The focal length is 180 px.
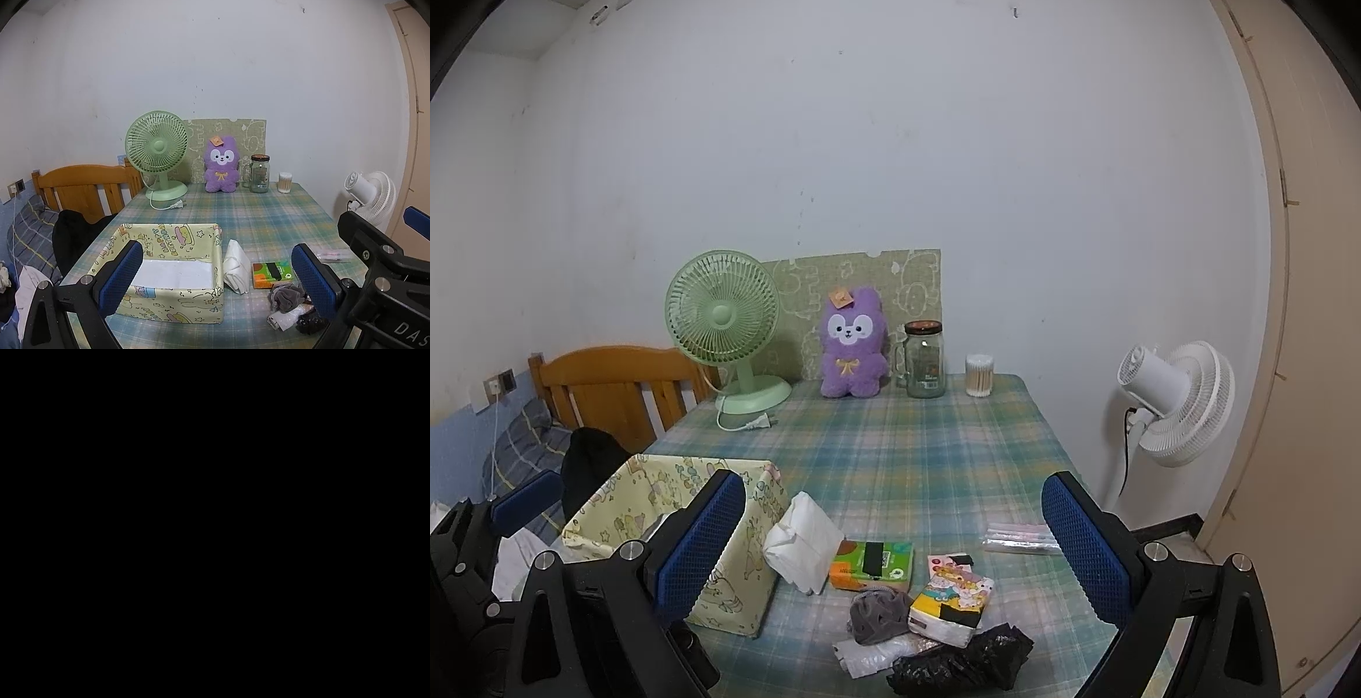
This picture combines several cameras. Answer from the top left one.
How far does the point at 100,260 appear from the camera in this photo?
21.7 cm

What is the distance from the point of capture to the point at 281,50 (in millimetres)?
616

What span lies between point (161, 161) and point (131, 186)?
31.8cm

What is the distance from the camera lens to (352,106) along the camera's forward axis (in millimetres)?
665

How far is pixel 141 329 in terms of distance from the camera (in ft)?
0.60

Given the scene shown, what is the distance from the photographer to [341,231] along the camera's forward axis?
0.09 metres

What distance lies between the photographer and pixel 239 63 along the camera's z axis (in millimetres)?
648

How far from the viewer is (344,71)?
0.61 metres

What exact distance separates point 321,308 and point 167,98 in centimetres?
79.2

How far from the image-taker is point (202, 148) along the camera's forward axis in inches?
30.04

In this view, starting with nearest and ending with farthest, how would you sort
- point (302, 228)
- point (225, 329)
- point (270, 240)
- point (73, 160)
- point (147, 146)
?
point (225, 329) → point (270, 240) → point (302, 228) → point (147, 146) → point (73, 160)

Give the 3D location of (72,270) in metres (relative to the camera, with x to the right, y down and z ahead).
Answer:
(-0.338, 0.215, 0.274)

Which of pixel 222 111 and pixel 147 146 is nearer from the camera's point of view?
pixel 147 146

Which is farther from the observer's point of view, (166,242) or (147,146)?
(147,146)

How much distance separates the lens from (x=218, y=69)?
65.8 centimetres

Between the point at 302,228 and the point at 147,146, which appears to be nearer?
the point at 302,228

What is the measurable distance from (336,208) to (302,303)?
2.681 feet

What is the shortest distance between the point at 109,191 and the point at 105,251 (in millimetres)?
672

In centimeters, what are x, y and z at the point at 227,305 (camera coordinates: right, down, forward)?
(2.0, 21.7, 24.1)

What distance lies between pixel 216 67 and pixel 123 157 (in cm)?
57.6

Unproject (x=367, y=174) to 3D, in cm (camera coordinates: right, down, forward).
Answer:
(78.7, -2.0, 68.0)

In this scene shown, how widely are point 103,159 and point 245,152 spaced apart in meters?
0.69

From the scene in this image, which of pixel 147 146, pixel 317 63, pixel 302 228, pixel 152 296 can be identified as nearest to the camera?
pixel 152 296
